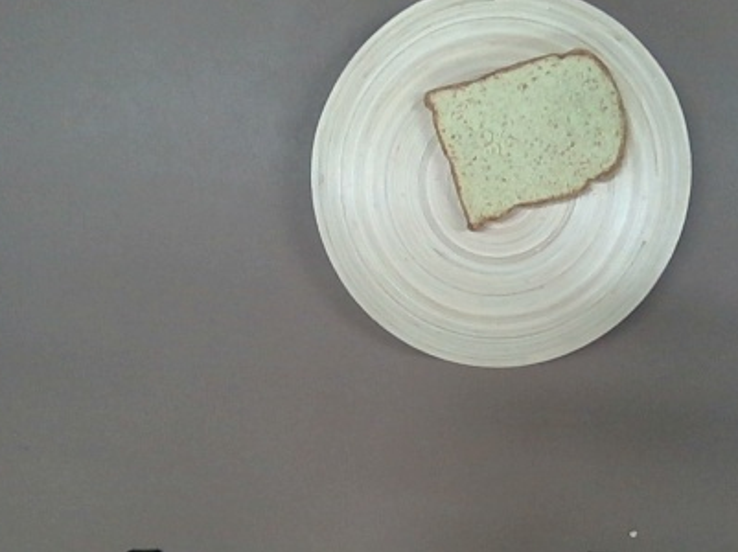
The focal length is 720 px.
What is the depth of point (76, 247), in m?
0.638
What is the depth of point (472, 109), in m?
0.567
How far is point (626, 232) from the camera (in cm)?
58.7
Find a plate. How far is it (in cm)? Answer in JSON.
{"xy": [527, 289], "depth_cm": 60.8}
